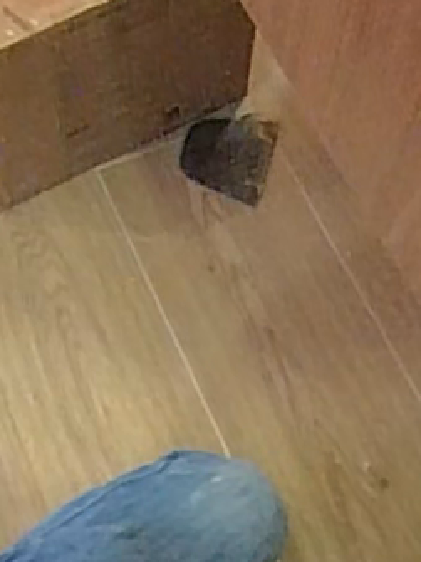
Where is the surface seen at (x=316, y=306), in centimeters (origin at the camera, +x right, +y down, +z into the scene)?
(11.1, 2.6, 98.5)

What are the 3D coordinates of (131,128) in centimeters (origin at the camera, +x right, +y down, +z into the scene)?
(-8.4, -16.2, 98.9)

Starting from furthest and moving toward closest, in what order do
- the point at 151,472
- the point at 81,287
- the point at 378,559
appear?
the point at 81,287
the point at 378,559
the point at 151,472

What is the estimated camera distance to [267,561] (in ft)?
2.606

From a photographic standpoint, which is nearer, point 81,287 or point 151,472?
point 151,472

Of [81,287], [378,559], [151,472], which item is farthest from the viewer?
[81,287]

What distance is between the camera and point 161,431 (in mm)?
909

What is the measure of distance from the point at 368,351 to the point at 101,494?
342mm

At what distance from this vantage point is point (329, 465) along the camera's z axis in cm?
91.2

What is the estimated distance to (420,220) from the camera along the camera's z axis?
324mm

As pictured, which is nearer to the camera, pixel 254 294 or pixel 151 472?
pixel 151 472

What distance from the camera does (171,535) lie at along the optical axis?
2.269ft

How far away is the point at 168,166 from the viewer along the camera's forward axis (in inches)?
40.78

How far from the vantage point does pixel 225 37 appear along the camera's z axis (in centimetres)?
92.7

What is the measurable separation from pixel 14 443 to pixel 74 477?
69 millimetres

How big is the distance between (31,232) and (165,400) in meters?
0.236

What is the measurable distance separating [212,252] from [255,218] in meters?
0.062

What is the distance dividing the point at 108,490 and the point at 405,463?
1.041 ft

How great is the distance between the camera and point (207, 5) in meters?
0.887

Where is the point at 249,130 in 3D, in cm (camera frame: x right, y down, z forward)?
(4.3, -17.1, 105.7)

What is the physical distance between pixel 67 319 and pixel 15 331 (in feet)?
0.176

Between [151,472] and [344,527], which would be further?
[344,527]

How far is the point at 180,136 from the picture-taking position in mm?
1046
